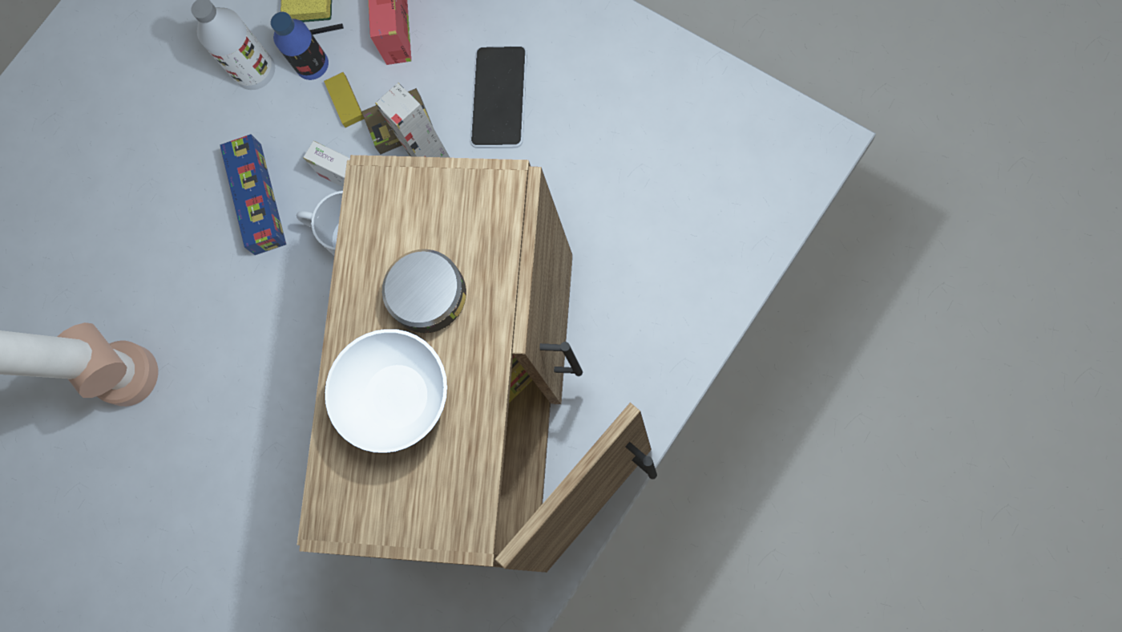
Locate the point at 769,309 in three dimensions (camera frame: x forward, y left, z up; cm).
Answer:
(222.6, -43.1, 1.2)

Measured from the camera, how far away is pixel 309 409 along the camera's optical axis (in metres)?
1.490

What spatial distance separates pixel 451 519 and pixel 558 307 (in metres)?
0.365

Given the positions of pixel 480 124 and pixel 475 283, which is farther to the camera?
pixel 480 124

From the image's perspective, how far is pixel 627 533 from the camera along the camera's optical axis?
2151 millimetres

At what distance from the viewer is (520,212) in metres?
1.169

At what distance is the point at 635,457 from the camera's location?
132.0cm

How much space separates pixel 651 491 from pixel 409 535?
3.694 ft

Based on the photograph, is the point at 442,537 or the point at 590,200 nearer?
the point at 442,537

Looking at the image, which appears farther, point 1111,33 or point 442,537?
point 1111,33

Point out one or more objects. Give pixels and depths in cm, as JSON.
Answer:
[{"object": "box", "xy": [410, 123], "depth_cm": 139.2}]

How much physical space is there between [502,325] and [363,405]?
168mm

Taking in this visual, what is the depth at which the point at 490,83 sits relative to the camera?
61.76 inches

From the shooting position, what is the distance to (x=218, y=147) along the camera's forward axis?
1604 mm

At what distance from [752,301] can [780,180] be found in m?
0.177

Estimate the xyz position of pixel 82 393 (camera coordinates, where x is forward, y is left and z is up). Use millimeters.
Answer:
(1406, 624, -101)

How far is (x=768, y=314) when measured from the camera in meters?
2.224

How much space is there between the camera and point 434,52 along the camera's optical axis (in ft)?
5.251
